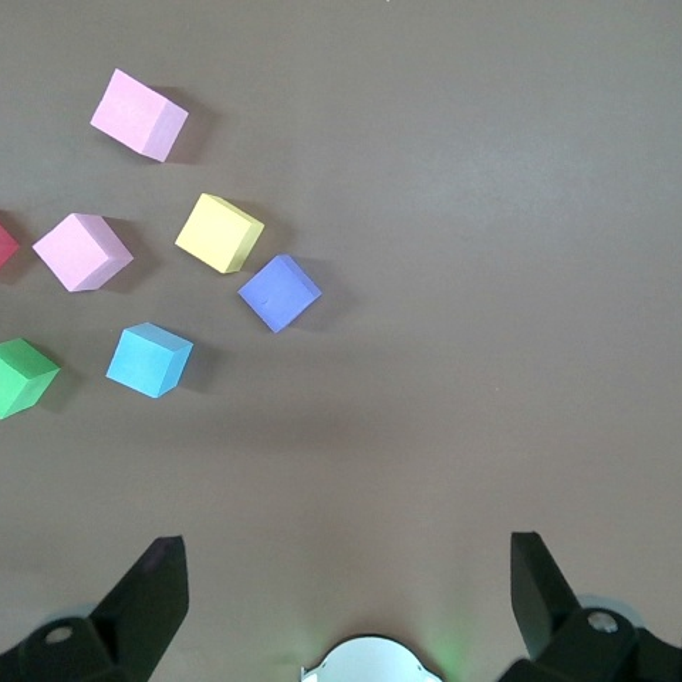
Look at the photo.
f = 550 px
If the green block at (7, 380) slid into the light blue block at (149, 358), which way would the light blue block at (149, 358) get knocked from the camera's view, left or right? Right
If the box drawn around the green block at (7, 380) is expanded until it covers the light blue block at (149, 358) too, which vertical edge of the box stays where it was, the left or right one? Left
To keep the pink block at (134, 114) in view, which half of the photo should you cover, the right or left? Right
